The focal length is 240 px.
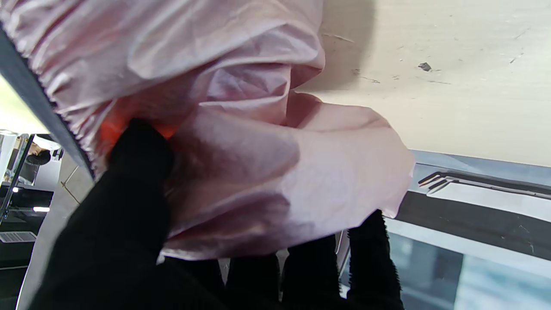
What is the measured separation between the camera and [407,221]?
45.9 centimetres

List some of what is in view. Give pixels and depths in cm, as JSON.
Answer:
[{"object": "gathered silvery fabric", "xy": [241, 163], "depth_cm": 9.2}]

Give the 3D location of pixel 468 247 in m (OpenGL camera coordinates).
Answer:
(0.360, -0.154, -0.410)

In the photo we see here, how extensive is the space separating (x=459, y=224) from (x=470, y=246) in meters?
0.04

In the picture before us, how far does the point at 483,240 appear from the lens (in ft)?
1.32

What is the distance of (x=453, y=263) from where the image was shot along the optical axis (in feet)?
1.35

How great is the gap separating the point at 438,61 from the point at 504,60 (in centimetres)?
4.9

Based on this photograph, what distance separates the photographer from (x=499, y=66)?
20.8cm

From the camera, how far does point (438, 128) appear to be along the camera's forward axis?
0.36 m

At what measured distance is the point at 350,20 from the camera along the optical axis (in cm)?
20.0

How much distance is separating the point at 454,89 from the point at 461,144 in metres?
0.19

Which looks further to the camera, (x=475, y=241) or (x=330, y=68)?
(x=475, y=241)

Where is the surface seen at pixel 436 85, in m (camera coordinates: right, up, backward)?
(0.188, 0.082, -0.257)

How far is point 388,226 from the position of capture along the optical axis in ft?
1.54

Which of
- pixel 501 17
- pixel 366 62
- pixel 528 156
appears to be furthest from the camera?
pixel 528 156

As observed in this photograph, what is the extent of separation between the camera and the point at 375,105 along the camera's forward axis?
0.33 meters

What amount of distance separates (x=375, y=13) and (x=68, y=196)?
1.04 m

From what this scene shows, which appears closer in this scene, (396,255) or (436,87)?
(436,87)
